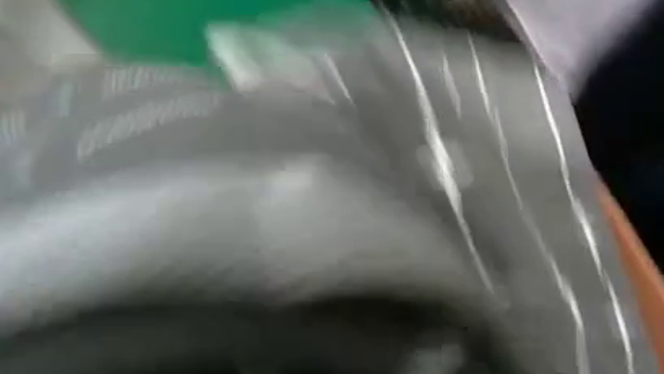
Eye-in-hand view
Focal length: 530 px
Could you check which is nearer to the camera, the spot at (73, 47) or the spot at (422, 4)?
the spot at (73, 47)
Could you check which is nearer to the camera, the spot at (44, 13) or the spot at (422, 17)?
the spot at (44, 13)
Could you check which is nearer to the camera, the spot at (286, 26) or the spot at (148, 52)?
the spot at (148, 52)
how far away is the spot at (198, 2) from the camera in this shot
378 millimeters
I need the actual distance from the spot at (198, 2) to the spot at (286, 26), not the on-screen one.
64 millimeters
